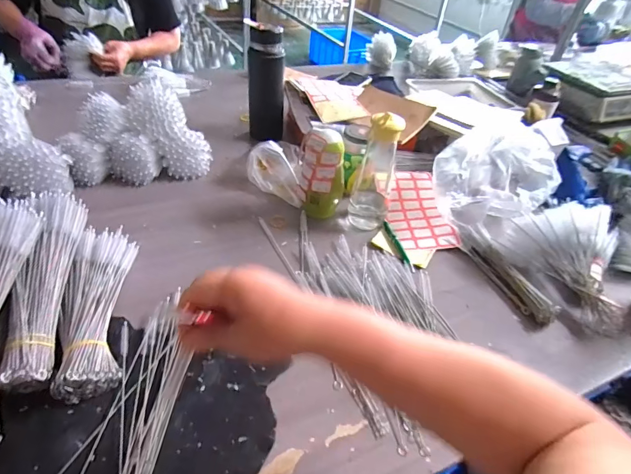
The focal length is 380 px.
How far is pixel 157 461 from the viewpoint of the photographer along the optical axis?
38.8 cm

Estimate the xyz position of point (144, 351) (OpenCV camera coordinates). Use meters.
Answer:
(-0.210, 0.140, 0.470)

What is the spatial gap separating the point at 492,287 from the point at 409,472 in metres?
0.32

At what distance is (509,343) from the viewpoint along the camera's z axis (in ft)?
1.78

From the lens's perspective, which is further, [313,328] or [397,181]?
[397,181]

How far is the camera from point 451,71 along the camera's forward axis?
1295 millimetres

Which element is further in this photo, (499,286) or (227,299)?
(499,286)

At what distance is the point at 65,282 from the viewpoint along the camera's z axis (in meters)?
0.48

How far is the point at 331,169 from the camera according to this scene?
64.1 centimetres

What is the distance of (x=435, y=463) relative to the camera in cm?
40.9

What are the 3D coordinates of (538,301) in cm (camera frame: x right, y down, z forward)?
(32.9, 9.6, 57.1)

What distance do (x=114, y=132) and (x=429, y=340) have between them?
0.67 m

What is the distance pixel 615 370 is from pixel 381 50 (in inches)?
46.69

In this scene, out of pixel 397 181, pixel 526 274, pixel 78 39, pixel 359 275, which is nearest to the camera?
pixel 359 275

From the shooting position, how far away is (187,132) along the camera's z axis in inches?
28.61

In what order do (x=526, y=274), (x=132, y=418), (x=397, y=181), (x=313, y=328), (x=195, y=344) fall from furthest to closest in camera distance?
(x=397, y=181) > (x=526, y=274) > (x=132, y=418) > (x=195, y=344) > (x=313, y=328)

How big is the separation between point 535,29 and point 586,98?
3.713 ft

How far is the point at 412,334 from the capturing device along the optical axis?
279 mm

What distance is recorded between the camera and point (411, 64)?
4.813ft

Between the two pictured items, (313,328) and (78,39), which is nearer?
(313,328)

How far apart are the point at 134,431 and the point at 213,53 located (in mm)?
2698

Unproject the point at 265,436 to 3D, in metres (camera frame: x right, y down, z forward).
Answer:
(-0.055, 0.216, 0.415)

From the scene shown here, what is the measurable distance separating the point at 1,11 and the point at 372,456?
152.5cm
